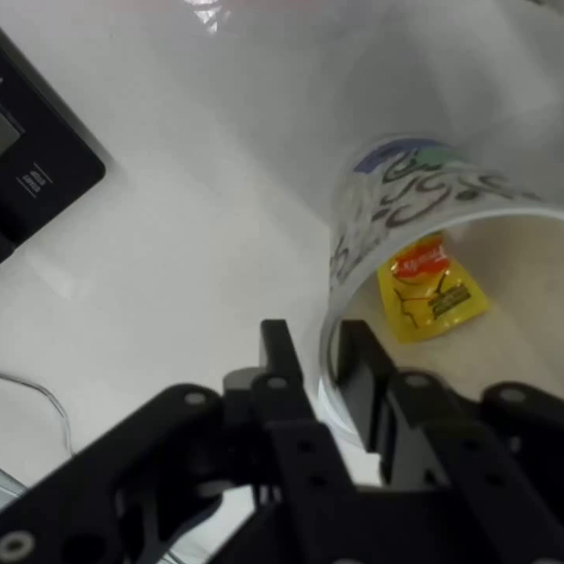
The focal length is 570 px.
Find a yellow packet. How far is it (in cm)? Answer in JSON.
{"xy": [432, 294], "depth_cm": 21.6}
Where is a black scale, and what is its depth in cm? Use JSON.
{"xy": [20, 157], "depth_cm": 23.1}
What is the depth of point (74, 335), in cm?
29.3
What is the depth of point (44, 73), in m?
0.233
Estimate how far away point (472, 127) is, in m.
0.238
